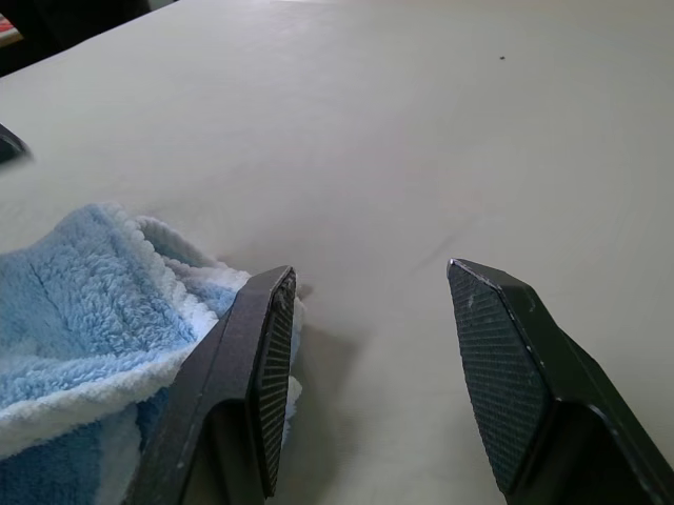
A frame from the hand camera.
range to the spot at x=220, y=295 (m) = 0.138
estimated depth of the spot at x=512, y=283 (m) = 0.078
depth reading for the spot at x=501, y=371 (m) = 0.073
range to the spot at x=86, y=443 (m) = 0.103
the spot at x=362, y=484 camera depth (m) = 0.115
